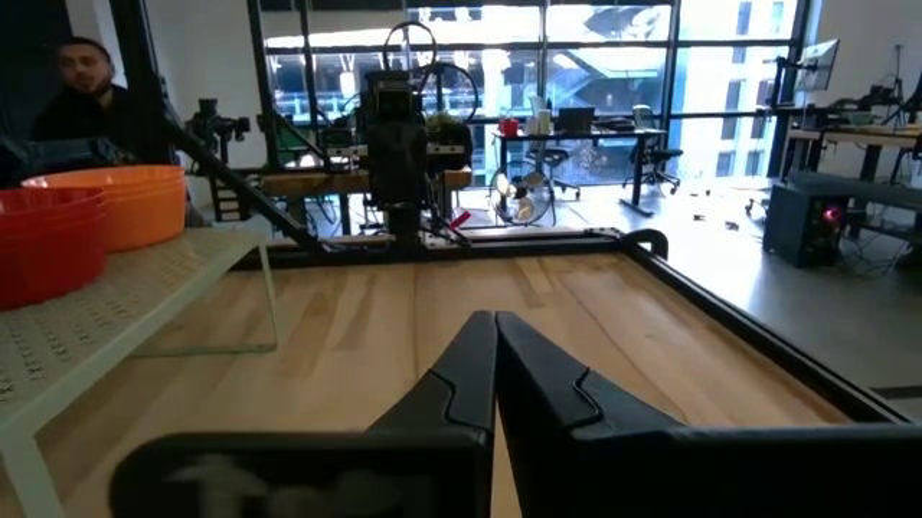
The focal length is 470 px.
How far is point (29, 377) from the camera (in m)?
0.209
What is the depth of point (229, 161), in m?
2.256
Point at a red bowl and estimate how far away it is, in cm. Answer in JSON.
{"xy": [52, 261], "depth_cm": 29.2}
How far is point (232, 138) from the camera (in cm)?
194.1
